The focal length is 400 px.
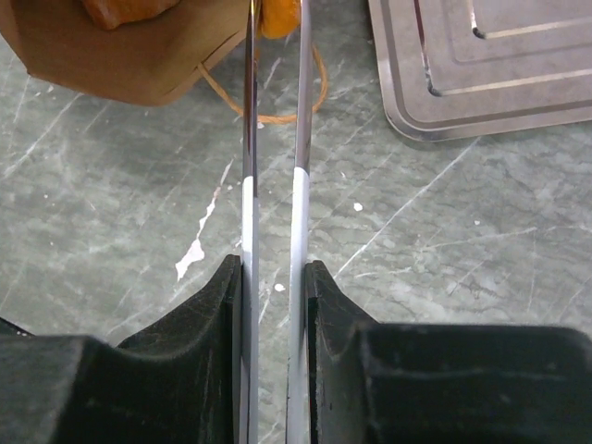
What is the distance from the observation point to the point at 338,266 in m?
0.34

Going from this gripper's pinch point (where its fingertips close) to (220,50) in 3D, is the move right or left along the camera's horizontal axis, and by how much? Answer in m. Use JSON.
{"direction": "left", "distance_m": 0.050}

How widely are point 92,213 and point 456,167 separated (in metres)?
0.32

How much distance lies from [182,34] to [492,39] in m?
0.26

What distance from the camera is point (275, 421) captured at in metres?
0.33

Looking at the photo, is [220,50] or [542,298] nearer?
[220,50]

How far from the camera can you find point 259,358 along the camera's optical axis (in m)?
0.34

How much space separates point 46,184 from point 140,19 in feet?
0.57

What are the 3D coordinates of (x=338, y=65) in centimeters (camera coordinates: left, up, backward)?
(-3.7, 13.7, -34.9)

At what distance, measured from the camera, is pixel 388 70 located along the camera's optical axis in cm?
33.3

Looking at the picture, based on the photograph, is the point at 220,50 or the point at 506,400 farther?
the point at 220,50

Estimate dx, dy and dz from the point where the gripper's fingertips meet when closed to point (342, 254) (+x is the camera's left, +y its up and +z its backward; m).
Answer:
(-0.045, -0.009, -0.187)

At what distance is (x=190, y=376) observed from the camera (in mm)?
63

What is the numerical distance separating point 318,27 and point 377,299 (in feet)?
0.79

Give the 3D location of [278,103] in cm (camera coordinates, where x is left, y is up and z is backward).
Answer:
(1.5, 10.4, -35.2)

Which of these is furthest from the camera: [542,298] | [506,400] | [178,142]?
[178,142]

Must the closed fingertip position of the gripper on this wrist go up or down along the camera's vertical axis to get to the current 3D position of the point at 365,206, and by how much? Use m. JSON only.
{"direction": "up", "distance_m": 0.031}

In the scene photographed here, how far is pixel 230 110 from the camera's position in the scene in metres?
0.36

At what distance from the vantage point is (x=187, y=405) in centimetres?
6.2

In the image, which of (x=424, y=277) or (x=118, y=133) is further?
(x=118, y=133)

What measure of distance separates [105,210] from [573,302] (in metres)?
0.40

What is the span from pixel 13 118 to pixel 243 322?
0.38 metres

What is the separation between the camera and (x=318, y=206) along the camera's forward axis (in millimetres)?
342

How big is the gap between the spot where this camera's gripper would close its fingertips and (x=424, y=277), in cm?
21.2

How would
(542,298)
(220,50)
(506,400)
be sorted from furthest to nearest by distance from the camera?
(542,298)
(220,50)
(506,400)

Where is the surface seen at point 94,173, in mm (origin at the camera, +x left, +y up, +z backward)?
(184, 44, -366)

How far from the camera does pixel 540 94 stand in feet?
1.08
